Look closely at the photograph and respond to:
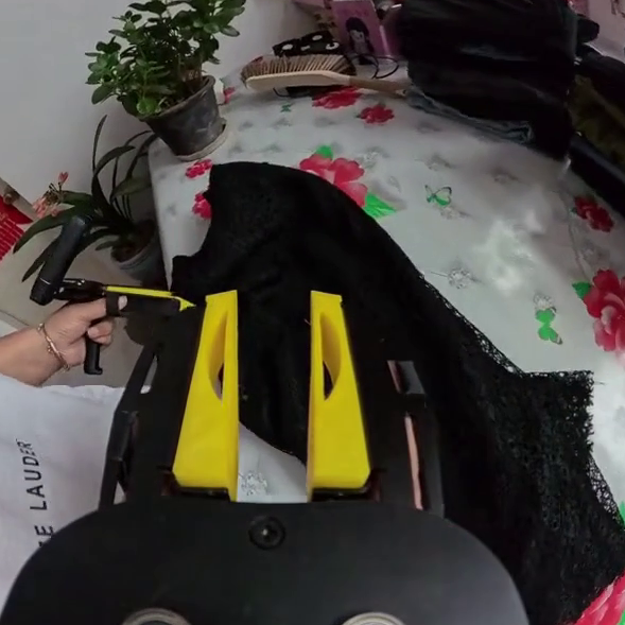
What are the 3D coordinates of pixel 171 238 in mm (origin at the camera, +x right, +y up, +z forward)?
(-279, 150, 542)

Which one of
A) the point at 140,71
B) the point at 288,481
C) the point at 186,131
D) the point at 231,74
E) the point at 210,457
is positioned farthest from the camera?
the point at 231,74

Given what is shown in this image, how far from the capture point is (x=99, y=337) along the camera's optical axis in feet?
0.983

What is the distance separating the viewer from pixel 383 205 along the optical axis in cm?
44.6

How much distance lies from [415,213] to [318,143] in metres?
0.274

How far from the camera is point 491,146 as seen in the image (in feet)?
1.474

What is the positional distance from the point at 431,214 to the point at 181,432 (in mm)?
445

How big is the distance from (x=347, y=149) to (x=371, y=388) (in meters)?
0.558

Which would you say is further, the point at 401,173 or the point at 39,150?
the point at 39,150

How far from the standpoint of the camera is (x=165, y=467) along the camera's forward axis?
5.7 centimetres

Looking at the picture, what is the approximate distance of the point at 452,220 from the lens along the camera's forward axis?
0.405 m

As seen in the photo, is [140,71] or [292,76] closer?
[140,71]

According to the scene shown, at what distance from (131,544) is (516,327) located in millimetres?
398

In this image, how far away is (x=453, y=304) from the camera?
35.6 cm

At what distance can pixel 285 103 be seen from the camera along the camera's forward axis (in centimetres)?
68.1

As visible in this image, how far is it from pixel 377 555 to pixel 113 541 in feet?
0.157

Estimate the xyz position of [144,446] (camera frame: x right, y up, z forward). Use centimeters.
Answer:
(-3.9, -3.3, 6.0)

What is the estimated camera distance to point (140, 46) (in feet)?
1.335

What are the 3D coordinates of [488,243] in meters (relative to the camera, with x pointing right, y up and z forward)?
(0.245, 0.091, 0.375)

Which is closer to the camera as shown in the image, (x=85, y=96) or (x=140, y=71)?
(x=140, y=71)

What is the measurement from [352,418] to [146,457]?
0.168 feet

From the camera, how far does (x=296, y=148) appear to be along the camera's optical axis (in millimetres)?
570

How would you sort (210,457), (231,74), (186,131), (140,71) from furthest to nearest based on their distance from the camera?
(231,74)
(186,131)
(140,71)
(210,457)
